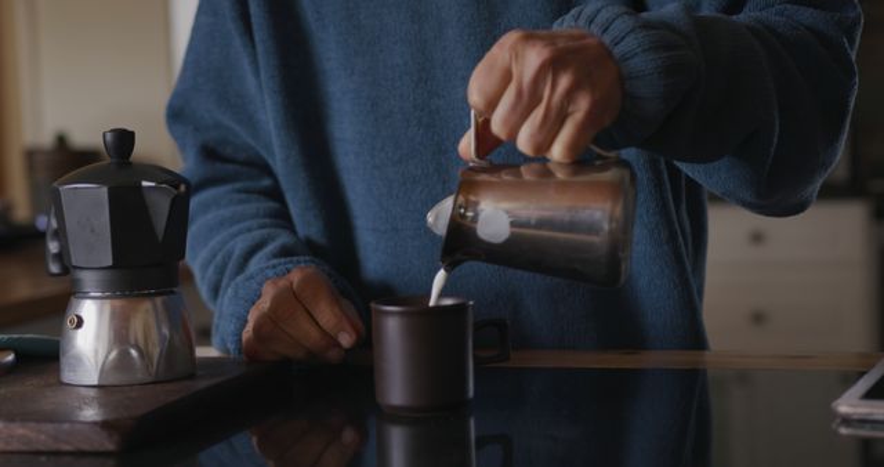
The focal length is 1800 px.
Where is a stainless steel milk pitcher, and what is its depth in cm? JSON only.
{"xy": [543, 217], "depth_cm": 122.9}
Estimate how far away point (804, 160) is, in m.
1.443
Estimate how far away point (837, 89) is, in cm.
145.2
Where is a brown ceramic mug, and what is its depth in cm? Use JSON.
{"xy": [428, 353], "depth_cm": 130.8}
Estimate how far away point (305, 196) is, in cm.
170.2
